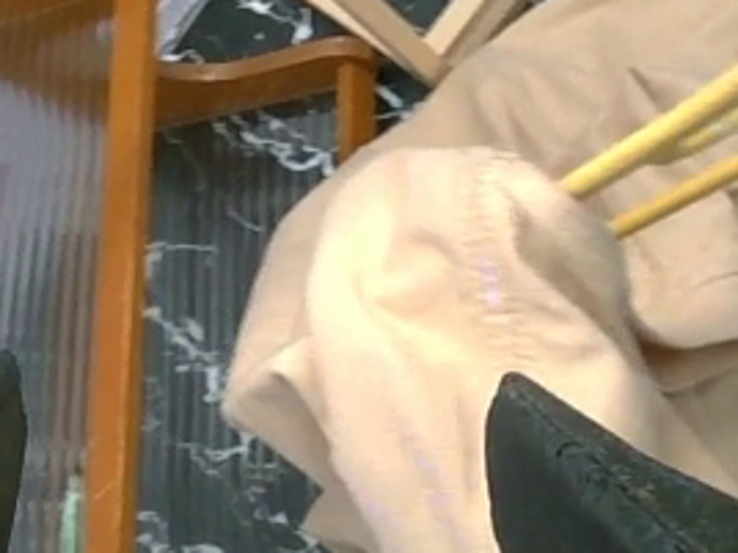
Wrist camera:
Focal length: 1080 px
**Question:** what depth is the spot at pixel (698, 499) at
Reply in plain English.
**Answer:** 10.2 centimetres from the camera.

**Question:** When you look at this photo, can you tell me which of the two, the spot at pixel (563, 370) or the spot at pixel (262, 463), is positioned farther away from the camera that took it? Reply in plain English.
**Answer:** I'd go with the spot at pixel (262, 463).

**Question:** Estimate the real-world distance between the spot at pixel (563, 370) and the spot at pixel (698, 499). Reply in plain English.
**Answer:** About 10.8 centimetres, straight-line.

